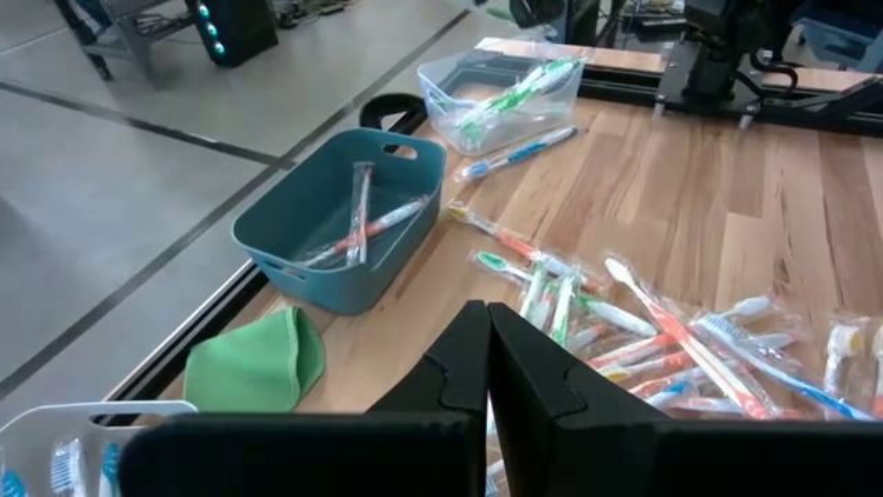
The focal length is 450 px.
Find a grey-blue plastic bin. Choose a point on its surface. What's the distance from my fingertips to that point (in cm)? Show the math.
Where the fingertips would meet: at (485, 330), depth ≈ 11.0 cm
Grey-blue plastic bin: at (295, 220), depth ≈ 47.3 cm
Forward = object depth - fingertip depth = 47.3 - 11.0 = 36.3 cm
Right of the fingertips ≈ -16.7 cm
Down from the fingertips ≈ -5.3 cm
Distance = sqrt(forward^2 + right^2 + down^2) = sqrt(36.3^2 + (-16.7)^2 + (-5.3)^2) = 40.3 cm
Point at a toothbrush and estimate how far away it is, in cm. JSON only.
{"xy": [727, 381], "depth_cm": 32.3}
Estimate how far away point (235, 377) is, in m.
0.370
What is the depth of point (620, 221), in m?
0.480
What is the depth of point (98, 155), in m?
2.432
